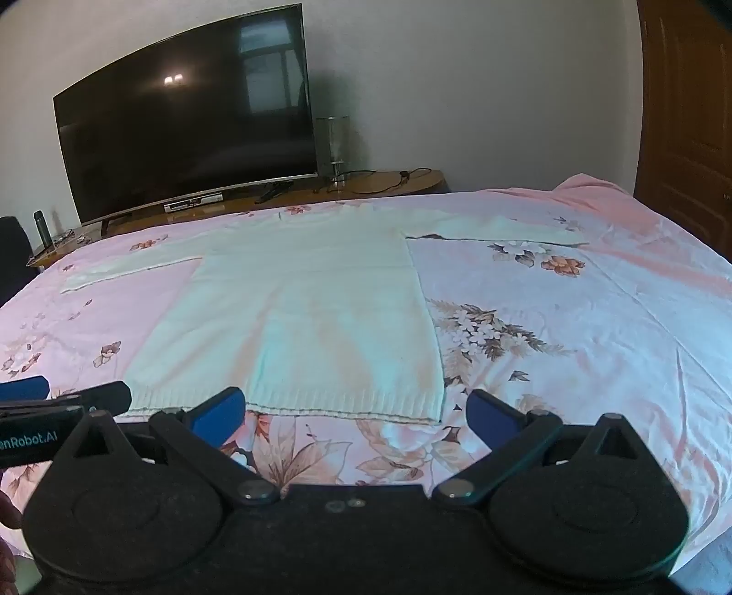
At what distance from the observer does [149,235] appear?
740 mm

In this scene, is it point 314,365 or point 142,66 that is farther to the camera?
point 142,66

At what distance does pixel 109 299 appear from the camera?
49.0 cm

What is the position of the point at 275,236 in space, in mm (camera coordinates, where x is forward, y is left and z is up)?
(635, 162, 145)

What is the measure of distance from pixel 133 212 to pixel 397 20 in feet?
4.54

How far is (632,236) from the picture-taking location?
555mm

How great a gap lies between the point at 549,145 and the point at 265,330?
160.2 centimetres

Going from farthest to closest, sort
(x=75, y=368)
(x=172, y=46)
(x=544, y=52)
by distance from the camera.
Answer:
(x=544, y=52), (x=172, y=46), (x=75, y=368)

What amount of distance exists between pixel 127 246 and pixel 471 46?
4.884 ft

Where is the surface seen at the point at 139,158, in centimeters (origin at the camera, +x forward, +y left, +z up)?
(106.7, 88.3, 61.7)

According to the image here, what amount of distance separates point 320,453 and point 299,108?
1.15m

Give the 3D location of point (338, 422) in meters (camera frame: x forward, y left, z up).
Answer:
(0.276, 0.017, -0.092)

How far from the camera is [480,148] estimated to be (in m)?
1.35

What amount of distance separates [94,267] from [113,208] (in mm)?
808

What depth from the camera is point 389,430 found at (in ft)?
0.87

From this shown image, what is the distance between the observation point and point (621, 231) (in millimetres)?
580

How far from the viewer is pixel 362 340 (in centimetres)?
36.3

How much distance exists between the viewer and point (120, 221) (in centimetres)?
124.6

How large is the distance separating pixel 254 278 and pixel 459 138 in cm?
124.8

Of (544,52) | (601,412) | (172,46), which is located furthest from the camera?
(544,52)

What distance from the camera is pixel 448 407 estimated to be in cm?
28.1

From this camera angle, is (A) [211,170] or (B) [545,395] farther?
(A) [211,170]
